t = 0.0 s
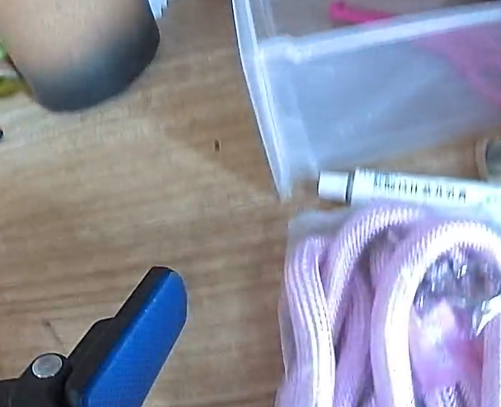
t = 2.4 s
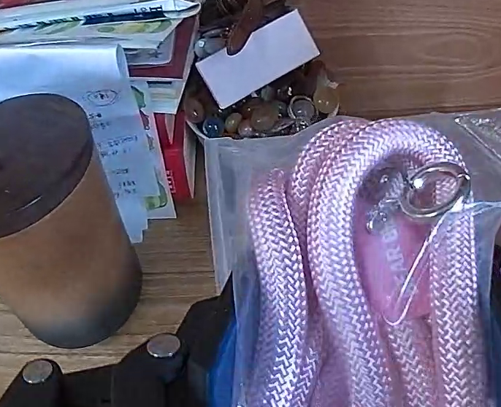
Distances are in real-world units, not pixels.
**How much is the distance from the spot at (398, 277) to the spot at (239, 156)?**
Best guess: 14.8 cm.

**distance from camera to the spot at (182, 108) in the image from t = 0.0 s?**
It's about 22.7 cm away.

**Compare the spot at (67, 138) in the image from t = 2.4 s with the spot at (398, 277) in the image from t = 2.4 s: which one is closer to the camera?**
The spot at (398, 277) in the image from t = 2.4 s is closer to the camera.

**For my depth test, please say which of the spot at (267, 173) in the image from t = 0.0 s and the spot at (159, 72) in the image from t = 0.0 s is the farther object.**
The farther one is the spot at (159, 72) in the image from t = 0.0 s.

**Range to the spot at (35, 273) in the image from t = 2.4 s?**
18.7 cm, roughly.

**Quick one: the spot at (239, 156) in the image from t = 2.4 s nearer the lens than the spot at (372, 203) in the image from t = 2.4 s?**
Nope

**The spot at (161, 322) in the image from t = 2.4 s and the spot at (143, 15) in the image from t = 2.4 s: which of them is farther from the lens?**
It's the spot at (161, 322) in the image from t = 2.4 s.

